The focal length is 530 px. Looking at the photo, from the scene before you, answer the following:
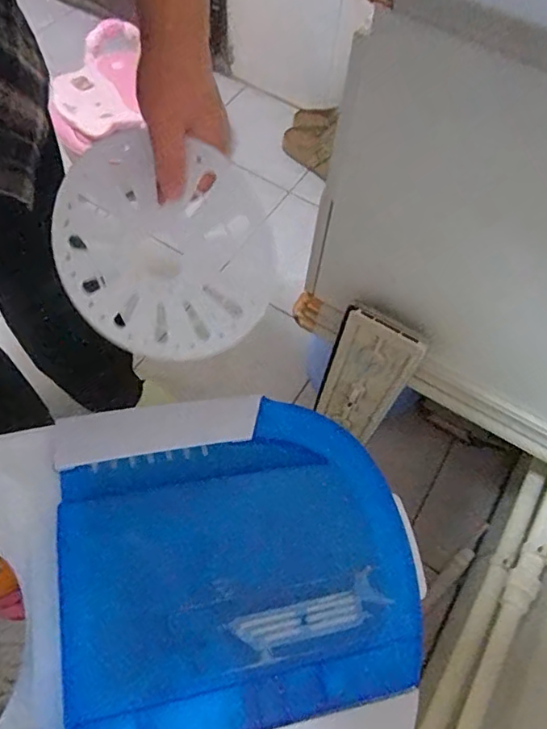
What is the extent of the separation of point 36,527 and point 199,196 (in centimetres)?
28.3

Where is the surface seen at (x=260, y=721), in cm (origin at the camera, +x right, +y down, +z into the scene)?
(-0.8, 23.1, 34.0)

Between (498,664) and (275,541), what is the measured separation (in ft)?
1.236

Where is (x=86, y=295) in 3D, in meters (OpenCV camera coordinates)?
(-0.158, -0.058, 0.451)

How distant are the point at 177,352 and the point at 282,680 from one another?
268 millimetres

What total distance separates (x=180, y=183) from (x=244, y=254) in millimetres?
69

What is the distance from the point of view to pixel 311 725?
34.3 centimetres

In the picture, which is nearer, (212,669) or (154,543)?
(212,669)

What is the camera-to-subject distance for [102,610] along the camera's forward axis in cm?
37.3

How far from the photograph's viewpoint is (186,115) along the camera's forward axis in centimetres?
37.3

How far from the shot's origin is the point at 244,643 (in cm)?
36.4

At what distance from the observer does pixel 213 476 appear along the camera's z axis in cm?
43.1

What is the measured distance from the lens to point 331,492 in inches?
16.77

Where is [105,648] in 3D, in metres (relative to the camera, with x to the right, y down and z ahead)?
(-0.116, 0.196, 0.362)

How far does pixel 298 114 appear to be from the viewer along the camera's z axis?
53.99 inches

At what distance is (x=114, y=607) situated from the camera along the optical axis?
1.231 feet

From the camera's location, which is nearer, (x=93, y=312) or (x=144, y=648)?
(x=144, y=648)

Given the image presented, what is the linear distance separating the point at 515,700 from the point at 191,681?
0.410 m

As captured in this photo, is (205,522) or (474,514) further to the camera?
(474,514)

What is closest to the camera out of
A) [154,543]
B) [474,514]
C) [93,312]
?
[154,543]

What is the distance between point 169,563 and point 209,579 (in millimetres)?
32

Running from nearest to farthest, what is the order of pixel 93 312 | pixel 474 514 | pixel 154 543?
pixel 154 543 → pixel 93 312 → pixel 474 514

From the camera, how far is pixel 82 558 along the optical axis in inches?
15.21
